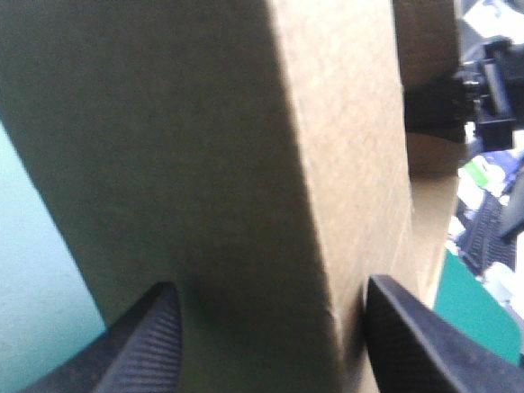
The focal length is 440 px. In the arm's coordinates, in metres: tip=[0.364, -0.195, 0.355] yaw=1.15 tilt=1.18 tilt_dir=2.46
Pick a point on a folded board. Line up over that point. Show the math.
Folded board: pixel (208, 135)
Going straight down, the gripper lands at: (273, 310)
Error right in the image ~ -0.036 m
Error up in the image ~ 0.015 m
Image right, in the arm's axes = (cos(yaw), sin(yaw)) = (cos(1.15), sin(1.15)) = (0.408, 0.913)
Image up, in the arm's axes = (-sin(yaw), cos(yaw)) = (-0.913, 0.408)
Move = error right * image right + error up * image up = -0.036 * (0.408, 0.913) + 0.015 * (-0.913, 0.408) = (-0.028, -0.027) m
Target = tip + move = (0.364, -0.195) + (-0.028, -0.027) = (0.336, -0.222) m
Length of the move = sqrt((-0.028)**2 + (-0.027)**2) = 0.039 m
Lined up before moving (within 0.02 m)? 0.039 >= 0.02, so no
